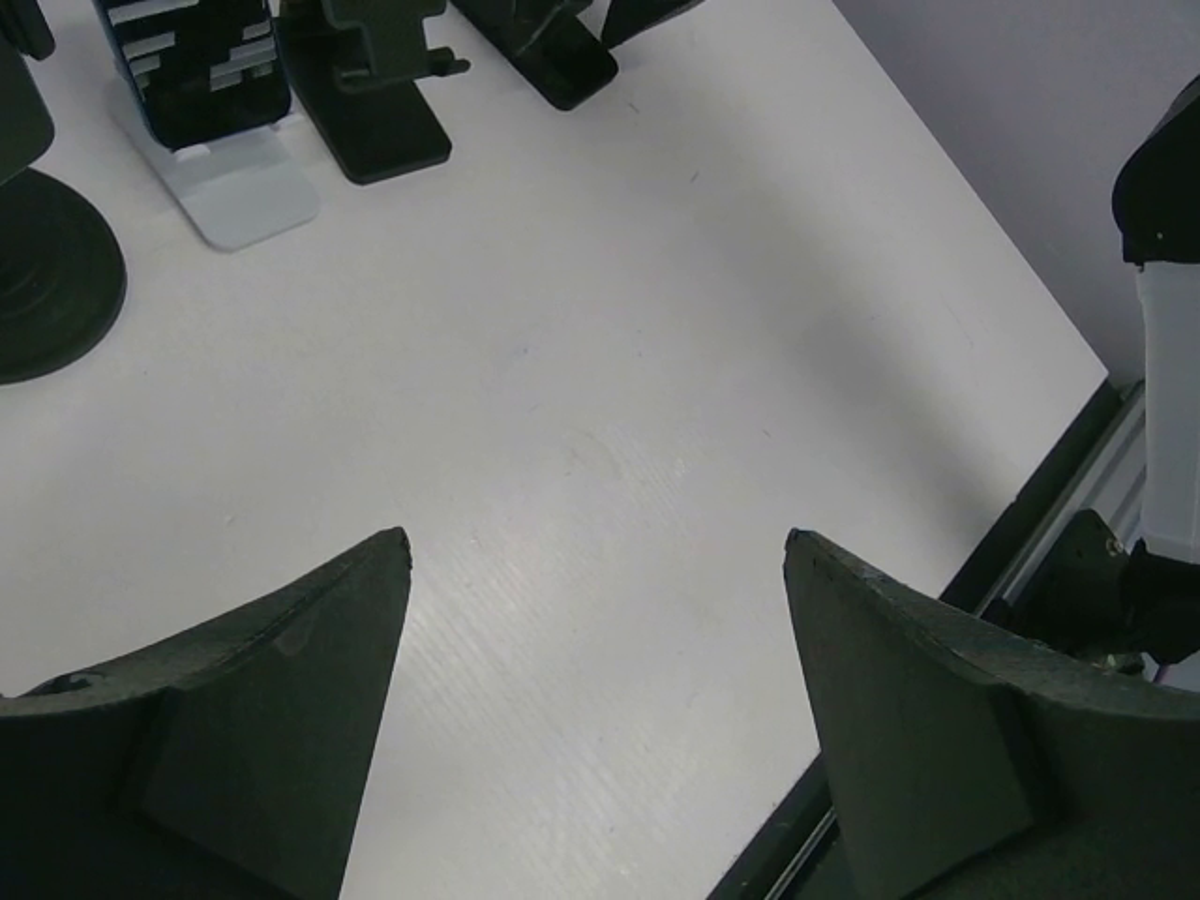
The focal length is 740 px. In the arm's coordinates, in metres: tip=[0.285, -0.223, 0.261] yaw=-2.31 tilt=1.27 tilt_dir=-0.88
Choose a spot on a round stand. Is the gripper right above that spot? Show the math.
Round stand: pixel (60, 254)
Where the gripper would land: (398, 654)
Offset right in the picture ≈ -0.175 m
Offset up in the picture ≈ 0.173 m
Picture right, in the arm's axes = (cos(yaw), sin(yaw)) = (cos(-2.31), sin(-2.31)) = (-0.674, -0.739)
Picture up, in the arm's axes = (-sin(yaw), cos(yaw)) = (0.739, -0.674)
Move = offset right × picture right + offset up × picture up = -0.175 × (-0.674, -0.739) + 0.173 × (0.739, -0.674) = (0.246, 0.013) m
Goal = tip + move = (0.285, -0.223) + (0.246, 0.013) = (0.531, -0.210) m
Length of the move = √(0.246² + 0.013²) = 0.246 m
Lined up (within 0.02 m)? 0.246 ≥ 0.02, so no
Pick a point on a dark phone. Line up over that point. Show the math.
Dark phone: pixel (201, 66)
Where the gripper would land: (398, 654)
Offset right in the picture ≈ -0.126 m
Offset up in the picture ≈ 0.246 m
Picture right, in the arm's axes = (cos(yaw), sin(yaw)) = (cos(-2.31), sin(-2.31)) = (-0.674, -0.739)
Picture up, in the arm's axes = (-sin(yaw), cos(yaw)) = (0.739, -0.674)
Move = offset right × picture right + offset up × picture up = -0.126 × (-0.674, -0.739) + 0.246 × (0.739, -0.674) = (0.267, -0.073) m
Goal = tip + move = (0.285, -0.223) + (0.267, -0.073) = (0.552, -0.296) m
Length of the move = √(0.267² + (-0.073)²) = 0.277 m
Lined up before moving (within 0.02 m)? 0.277 ≥ 0.02, so no
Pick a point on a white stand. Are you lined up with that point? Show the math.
White stand: pixel (244, 192)
Where the gripper would land: (398, 654)
Offset right in the picture ≈ -0.107 m
Offset up in the picture ≈ 0.238 m
Picture right, in the arm's axes = (cos(yaw), sin(yaw)) = (cos(-2.31), sin(-2.31)) = (-0.674, -0.739)
Picture up, in the arm's axes = (-sin(yaw), cos(yaw)) = (0.739, -0.674)
Move = offset right × picture right + offset up × picture up = -0.107 × (-0.674, -0.739) + 0.238 × (0.739, -0.674) = (0.248, -0.081) m
Goal = tip + move = (0.285, -0.223) + (0.248, -0.081) = (0.533, -0.304) m
Length of the move = √(0.248² + (-0.081)²) = 0.261 m
Lined up (within 0.02 m)? 0.261 ≥ 0.02, so no
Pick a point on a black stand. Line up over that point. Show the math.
Black stand: pixel (357, 57)
Where the gripper would land: (398, 654)
Offset right in the picture ≈ -0.062 m
Offset up in the picture ≈ 0.307 m
Picture right, in the arm's axes = (cos(yaw), sin(yaw)) = (cos(-2.31), sin(-2.31)) = (-0.674, -0.739)
Picture up, in the arm's axes = (-sin(yaw), cos(yaw)) = (0.739, -0.674)
Move = offset right × picture right + offset up × picture up = -0.062 × (-0.674, -0.739) + 0.307 × (0.739, -0.674) = (0.269, -0.161) m
Goal = tip + move = (0.285, -0.223) + (0.269, -0.161) = (0.554, -0.384) m
Length of the move = √(0.269² + (-0.161)²) = 0.313 m
Lined up before moving (within 0.02 m)? 0.313 ≥ 0.02, so no
